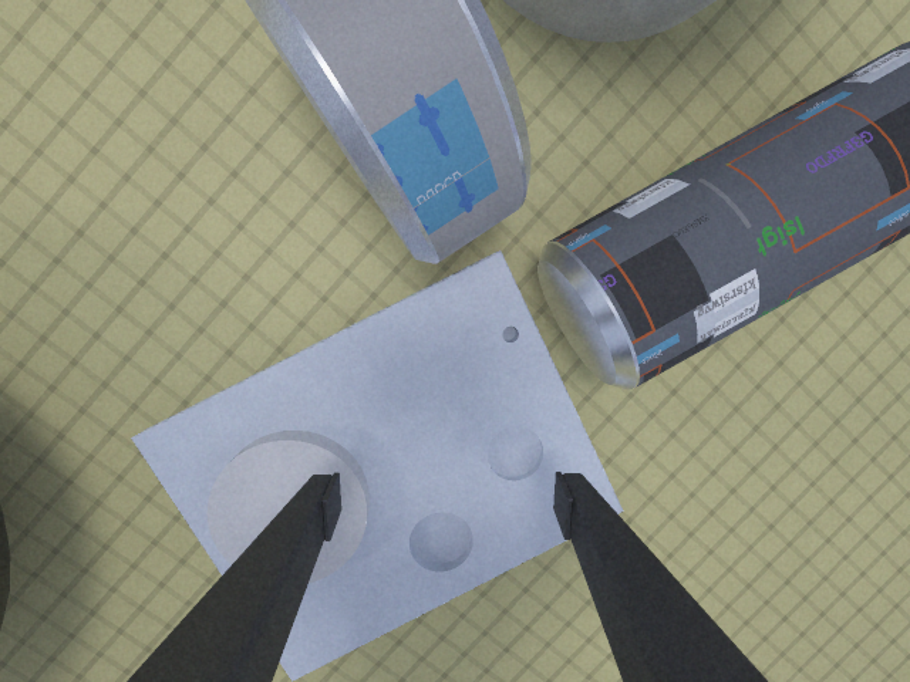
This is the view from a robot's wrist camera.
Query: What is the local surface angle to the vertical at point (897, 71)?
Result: 34 degrees
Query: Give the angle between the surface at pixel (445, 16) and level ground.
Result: 10 degrees
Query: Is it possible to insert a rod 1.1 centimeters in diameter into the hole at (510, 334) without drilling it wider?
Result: no
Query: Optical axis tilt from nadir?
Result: 10 degrees
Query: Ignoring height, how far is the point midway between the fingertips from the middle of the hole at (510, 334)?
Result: 4.8 centimeters
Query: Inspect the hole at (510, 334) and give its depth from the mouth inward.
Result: 0.5 centimeters
